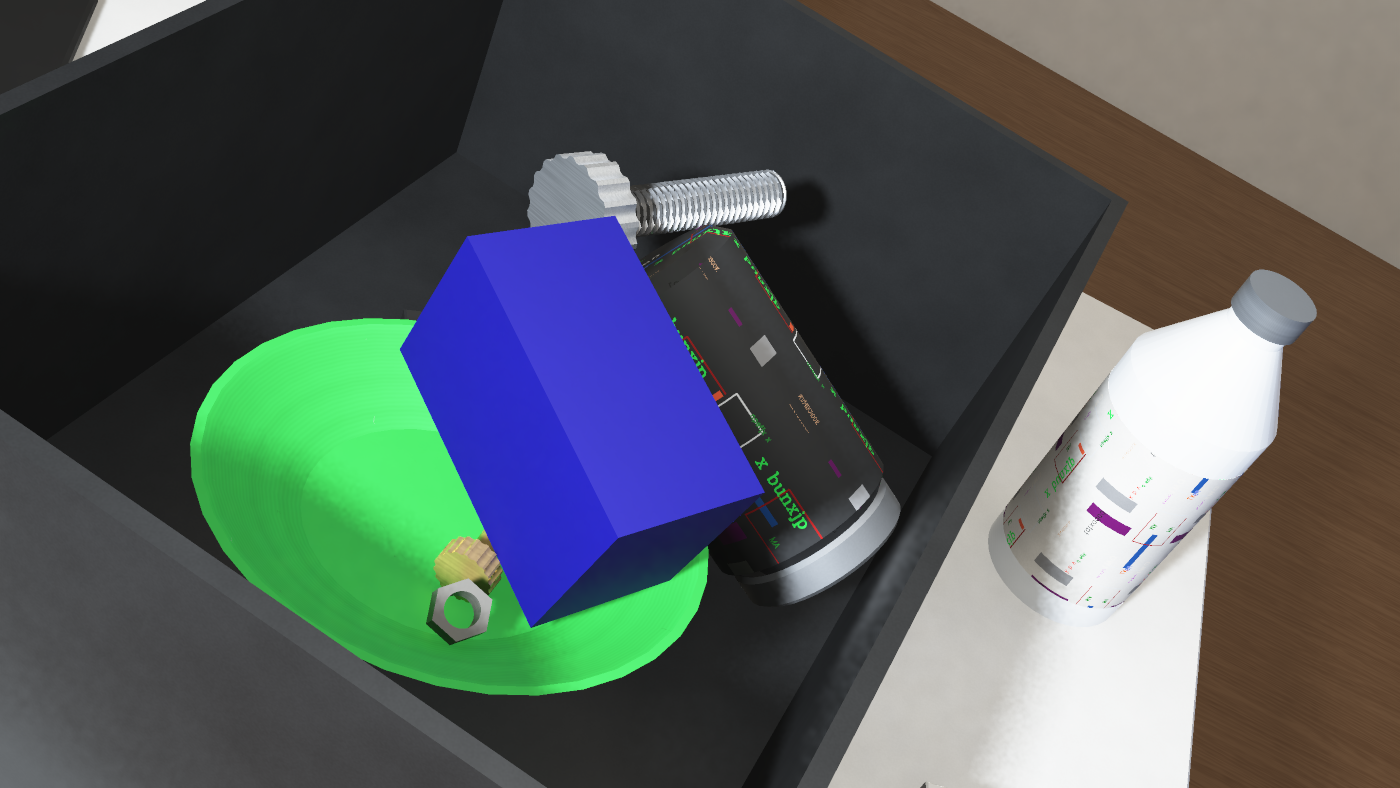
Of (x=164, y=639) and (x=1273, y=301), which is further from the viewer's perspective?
(x=1273, y=301)

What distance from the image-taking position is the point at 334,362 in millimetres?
489

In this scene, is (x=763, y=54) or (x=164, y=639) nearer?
(x=164, y=639)

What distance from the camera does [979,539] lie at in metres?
0.70

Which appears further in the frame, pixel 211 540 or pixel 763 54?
pixel 763 54

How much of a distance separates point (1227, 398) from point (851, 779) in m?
0.21

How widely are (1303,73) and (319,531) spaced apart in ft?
9.07

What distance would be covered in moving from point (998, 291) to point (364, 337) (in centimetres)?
29.9

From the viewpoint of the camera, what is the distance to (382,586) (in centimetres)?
43.8

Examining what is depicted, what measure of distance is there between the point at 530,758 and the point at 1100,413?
0.924ft

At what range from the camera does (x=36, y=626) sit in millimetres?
387

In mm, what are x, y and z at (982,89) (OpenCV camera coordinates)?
(542, -585, 2840)

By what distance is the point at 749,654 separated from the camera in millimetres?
602

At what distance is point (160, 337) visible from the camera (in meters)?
0.59

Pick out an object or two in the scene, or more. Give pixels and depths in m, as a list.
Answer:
- bottle (1149, 455): 0.614 m
- nut (474, 599): 0.427 m

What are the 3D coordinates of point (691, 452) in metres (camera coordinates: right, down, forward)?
(-0.002, 0.017, 0.418)

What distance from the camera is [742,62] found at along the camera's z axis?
661 mm

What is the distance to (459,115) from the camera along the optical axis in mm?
734
